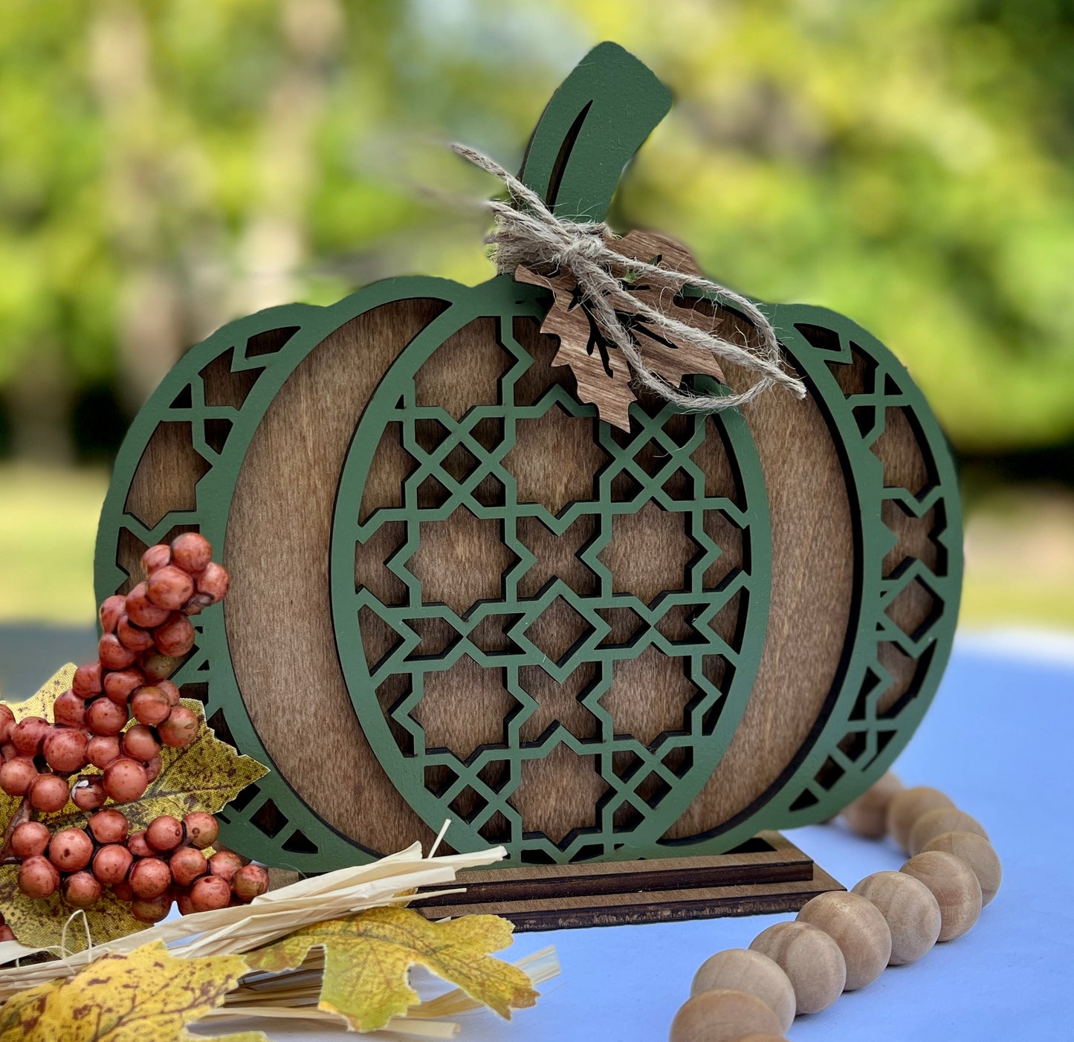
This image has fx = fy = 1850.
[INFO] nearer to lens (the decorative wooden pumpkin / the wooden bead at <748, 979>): the wooden bead
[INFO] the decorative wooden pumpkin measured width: 20.2 centimetres
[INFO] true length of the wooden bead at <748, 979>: 1.9 centimetres
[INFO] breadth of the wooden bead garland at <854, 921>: 1.9 centimetres
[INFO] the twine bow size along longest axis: 9.8 centimetres
